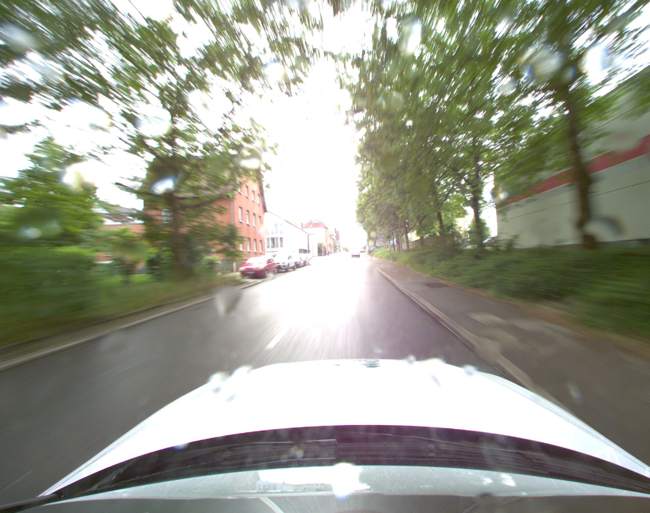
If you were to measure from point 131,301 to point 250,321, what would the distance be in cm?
327

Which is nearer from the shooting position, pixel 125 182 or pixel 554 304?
pixel 554 304

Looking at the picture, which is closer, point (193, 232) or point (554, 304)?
point (554, 304)

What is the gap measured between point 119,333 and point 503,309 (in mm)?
7964

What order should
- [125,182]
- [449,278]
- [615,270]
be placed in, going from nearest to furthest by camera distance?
[615,270] → [449,278] → [125,182]

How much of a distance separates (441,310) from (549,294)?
2547 millimetres

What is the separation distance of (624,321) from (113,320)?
956 cm

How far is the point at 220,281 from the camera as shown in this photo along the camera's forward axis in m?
12.0

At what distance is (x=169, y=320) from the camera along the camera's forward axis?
279 inches

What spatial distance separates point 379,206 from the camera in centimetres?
2061

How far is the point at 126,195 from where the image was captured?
14.6 m

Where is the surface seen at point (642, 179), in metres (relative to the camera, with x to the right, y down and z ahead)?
(14.39, -3.43, 11.60)

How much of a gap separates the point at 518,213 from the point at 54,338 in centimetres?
2643

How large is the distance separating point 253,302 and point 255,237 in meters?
26.3

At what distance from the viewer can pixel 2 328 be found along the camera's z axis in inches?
194

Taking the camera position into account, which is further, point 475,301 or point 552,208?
point 552,208

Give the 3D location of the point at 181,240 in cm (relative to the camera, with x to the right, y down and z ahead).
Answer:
(-539, -60, 1151)

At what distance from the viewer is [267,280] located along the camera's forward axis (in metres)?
16.1

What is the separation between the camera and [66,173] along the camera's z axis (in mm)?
10869

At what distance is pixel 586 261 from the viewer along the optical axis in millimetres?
6408

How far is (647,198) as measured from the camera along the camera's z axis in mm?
11550

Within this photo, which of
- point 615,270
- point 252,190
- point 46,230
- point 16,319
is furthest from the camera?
point 252,190

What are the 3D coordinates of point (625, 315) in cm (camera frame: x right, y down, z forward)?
(457, 88, 396)
